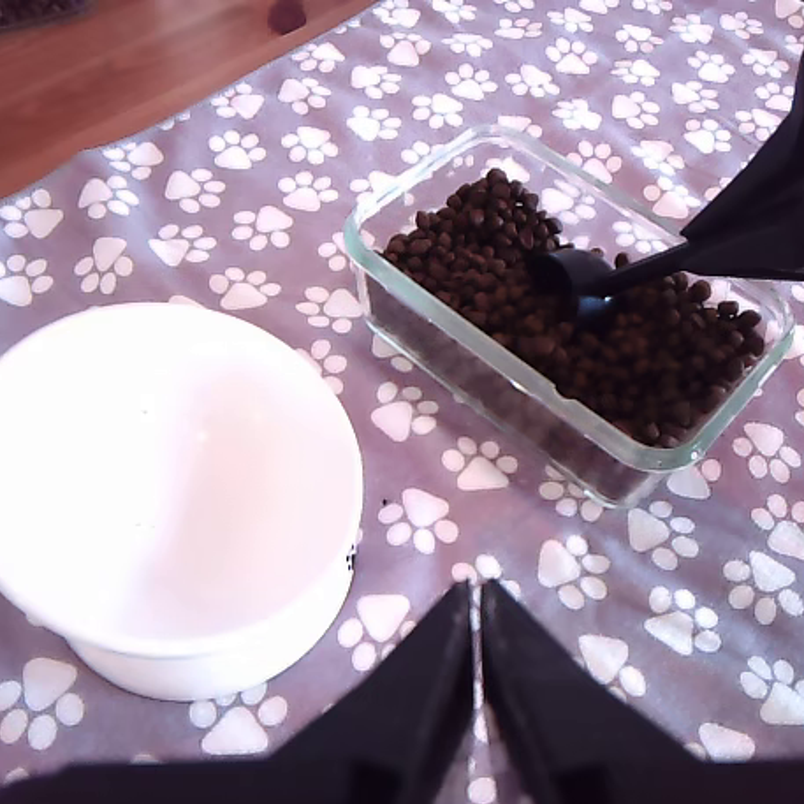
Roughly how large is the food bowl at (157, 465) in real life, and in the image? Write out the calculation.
Real size ≈ 15.0 cm
Edges: (4, 355), (331, 621)
Size in pixels = √((331 − 4)² + (621 − 355)²) = 422 px
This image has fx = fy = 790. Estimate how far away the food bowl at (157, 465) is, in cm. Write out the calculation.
Distance from the camera = focal length × real size ÷ size in pixels = 790 × 15.0 ÷ 422 = 28.1 cm
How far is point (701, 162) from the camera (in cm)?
49.4
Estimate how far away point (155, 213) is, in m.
0.43
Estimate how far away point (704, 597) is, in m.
0.34
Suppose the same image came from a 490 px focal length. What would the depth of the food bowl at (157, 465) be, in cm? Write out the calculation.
Distance from the camera = focal length × real size ÷ size in pixels = 490 × 15.0 ÷ 422 = 17.4 cm
